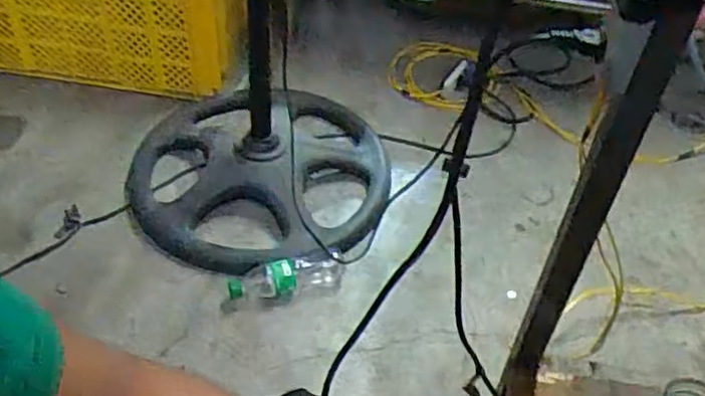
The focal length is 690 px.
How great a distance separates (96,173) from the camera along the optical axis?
1258mm

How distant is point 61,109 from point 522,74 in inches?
38.20

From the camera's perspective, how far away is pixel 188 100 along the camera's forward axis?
1.36 metres

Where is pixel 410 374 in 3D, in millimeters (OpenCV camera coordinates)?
(88, 269, 1047)

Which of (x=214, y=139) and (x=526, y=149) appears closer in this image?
(x=214, y=139)

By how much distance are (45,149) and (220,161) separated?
0.37 m

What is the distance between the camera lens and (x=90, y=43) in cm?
135.2

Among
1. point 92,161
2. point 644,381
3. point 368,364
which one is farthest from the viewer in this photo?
point 92,161

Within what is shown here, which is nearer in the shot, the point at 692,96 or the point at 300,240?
the point at 300,240

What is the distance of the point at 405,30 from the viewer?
1670mm

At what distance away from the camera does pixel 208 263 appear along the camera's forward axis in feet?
3.70

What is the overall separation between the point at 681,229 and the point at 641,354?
30.5cm

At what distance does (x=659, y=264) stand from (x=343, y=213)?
0.56 meters

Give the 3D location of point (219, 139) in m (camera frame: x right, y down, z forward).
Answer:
(-0.242, -0.107, 1.247)

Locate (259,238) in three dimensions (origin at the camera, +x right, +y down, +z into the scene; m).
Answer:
(-0.158, 0.069, 1.164)

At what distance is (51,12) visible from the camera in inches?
51.51

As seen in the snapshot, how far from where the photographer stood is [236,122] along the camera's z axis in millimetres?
1267

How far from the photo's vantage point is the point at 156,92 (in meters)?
1.40

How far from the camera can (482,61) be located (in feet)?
4.99

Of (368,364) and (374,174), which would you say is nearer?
(368,364)

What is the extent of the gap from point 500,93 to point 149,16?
2.437 feet

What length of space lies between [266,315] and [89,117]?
1.871ft

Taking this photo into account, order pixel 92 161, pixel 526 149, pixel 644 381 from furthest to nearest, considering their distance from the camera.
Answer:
pixel 526 149 > pixel 92 161 > pixel 644 381
